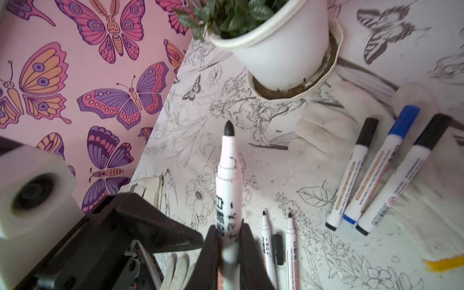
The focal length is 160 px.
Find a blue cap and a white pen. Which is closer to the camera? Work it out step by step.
Blue cap: at (409, 112), depth ≈ 17.7 cm
White pen: at (229, 182), depth ≈ 7.7 cm
Compare the depths: 7.7 < 17.7
Closer: white pen
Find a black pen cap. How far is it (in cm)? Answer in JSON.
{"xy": [278, 243], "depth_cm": 23.4}
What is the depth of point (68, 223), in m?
0.12
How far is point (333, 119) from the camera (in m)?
0.23
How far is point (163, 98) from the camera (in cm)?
64.3
